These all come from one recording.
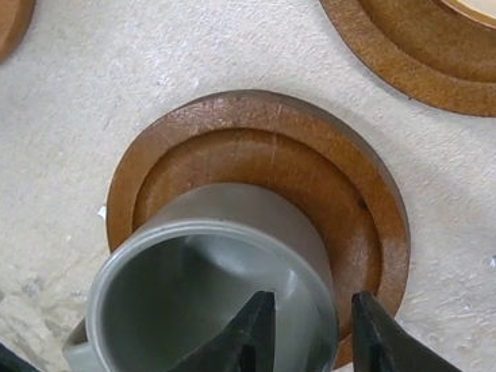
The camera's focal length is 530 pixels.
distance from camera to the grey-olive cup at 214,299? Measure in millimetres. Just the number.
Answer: 185
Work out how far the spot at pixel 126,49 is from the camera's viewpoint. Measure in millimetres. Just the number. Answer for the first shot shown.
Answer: 186
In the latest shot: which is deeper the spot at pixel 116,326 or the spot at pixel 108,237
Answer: spot at pixel 108,237
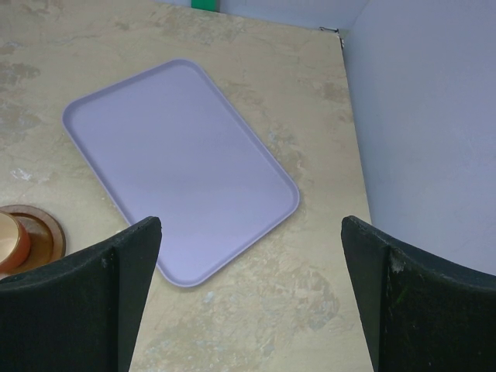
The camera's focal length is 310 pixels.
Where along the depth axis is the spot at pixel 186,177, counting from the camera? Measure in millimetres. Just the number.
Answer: 429
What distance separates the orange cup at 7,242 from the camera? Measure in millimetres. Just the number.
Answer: 301
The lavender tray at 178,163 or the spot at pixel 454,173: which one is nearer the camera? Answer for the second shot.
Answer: spot at pixel 454,173
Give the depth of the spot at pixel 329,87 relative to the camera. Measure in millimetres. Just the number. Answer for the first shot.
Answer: 169
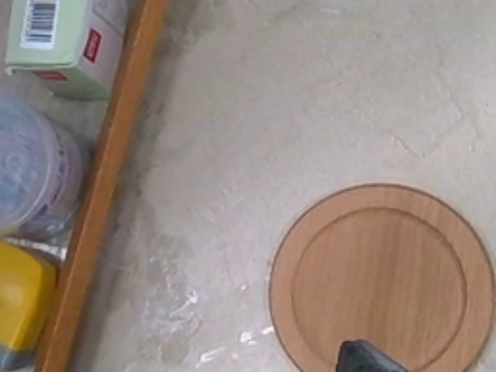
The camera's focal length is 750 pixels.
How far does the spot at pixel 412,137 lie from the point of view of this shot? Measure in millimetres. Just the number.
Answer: 320
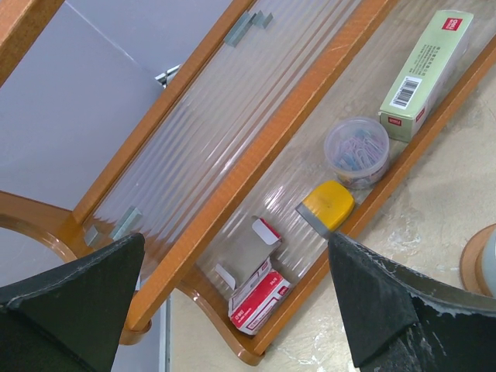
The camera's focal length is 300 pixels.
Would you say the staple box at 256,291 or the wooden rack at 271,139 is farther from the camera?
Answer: staple box
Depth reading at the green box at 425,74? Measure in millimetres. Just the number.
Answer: 273
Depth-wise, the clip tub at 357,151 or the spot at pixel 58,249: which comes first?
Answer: spot at pixel 58,249
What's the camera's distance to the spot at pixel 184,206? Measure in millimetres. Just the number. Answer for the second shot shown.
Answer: 413
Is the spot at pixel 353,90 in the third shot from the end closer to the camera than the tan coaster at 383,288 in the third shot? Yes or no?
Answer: no
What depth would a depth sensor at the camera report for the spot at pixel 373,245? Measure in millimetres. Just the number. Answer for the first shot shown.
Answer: 172
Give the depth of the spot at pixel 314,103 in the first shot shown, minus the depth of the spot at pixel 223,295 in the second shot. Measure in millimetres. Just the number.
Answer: -214
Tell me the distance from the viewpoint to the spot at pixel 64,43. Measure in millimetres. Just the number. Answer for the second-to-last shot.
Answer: 305
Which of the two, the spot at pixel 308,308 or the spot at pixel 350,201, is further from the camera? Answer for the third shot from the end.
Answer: spot at pixel 350,201
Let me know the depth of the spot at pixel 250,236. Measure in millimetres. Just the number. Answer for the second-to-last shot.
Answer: 330
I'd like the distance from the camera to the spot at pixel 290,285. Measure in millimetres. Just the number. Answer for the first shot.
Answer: 182
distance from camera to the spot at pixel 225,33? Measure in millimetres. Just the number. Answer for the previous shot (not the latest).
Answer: 350
